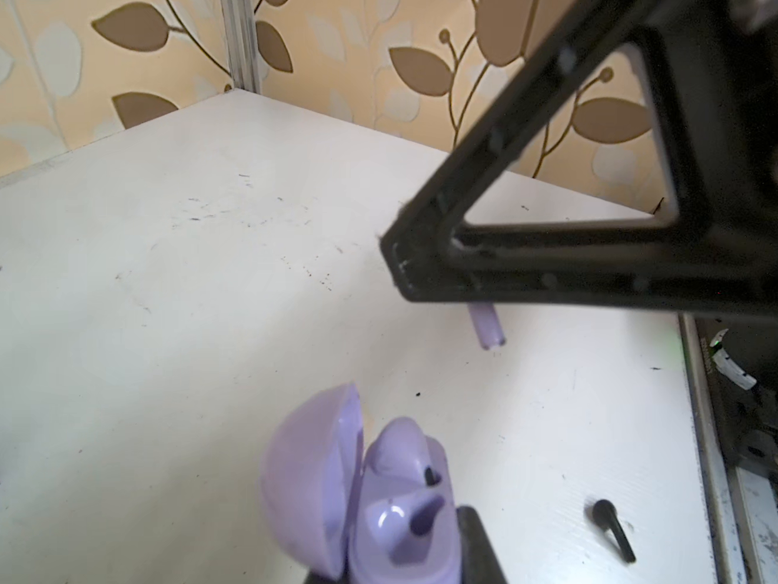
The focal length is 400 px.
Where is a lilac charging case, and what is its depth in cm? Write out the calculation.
Position in the image: (366, 510)
Opposite edges: (308, 566), (446, 465)
Size in the image = √((446 - 308)² + (566 - 465)²) = 171 px
Physical size ≈ 3.3 cm
Distance from the camera = focal length × physical size / size in the image = 400 × 3.3 / 171 = 7.7 cm
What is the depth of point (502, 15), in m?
0.525
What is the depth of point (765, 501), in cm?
26.1
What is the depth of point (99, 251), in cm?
35.4
